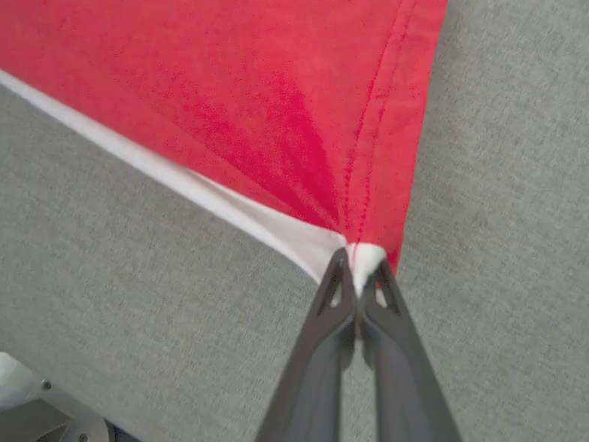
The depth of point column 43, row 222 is 0.178 m.
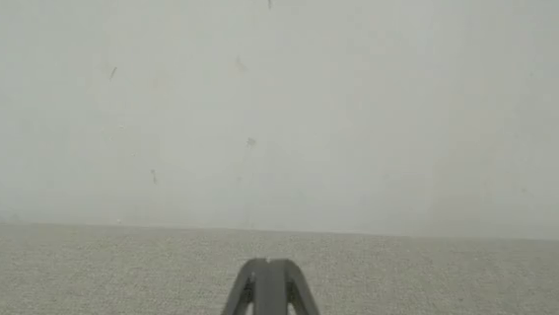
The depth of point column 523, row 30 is 0.523 m.
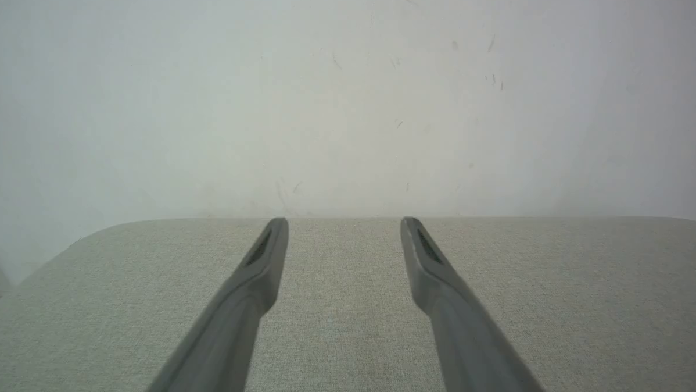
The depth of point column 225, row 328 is 0.064 m.
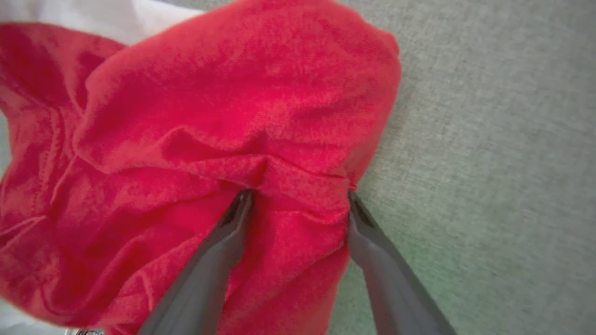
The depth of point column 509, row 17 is 0.089 m.
